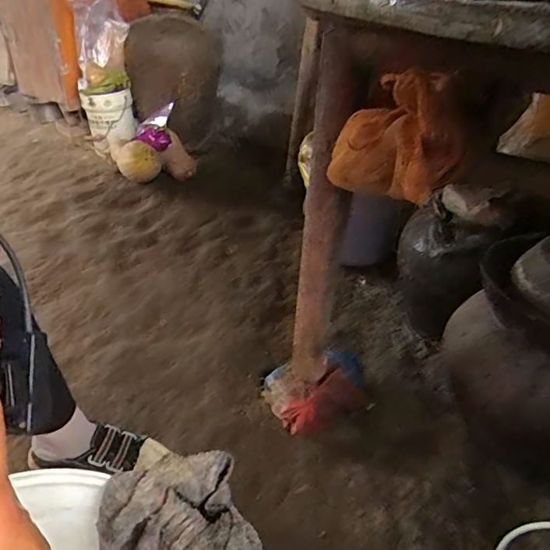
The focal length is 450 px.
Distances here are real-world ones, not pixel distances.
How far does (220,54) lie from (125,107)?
407mm

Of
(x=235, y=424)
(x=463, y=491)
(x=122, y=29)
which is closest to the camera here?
(x=463, y=491)

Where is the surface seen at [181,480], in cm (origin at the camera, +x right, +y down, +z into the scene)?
(-7.5, 16.5, 36.6)

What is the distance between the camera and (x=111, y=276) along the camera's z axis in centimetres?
109.4

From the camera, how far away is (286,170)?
1529mm

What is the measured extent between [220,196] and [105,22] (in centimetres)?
69.0

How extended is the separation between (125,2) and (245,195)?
772 mm

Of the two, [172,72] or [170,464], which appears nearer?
[170,464]

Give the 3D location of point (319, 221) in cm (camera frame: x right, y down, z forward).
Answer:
(6.3, -7.7, 65.4)

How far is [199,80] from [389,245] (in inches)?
39.92

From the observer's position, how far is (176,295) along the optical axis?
1094 mm

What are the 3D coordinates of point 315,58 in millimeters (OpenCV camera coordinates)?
(116, -626, 1317)

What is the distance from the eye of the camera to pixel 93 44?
1514mm

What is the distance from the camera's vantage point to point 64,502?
0.390 m

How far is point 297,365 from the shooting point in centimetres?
80.9

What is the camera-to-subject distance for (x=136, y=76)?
5.241ft

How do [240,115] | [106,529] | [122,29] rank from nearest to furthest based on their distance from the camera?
1. [106,529]
2. [122,29]
3. [240,115]

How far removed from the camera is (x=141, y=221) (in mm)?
1342

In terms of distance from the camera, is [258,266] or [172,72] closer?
[258,266]

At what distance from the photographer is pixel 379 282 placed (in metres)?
1.091

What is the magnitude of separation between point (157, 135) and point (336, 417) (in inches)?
42.87

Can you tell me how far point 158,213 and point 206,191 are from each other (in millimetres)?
471

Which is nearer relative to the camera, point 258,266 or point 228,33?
point 258,266
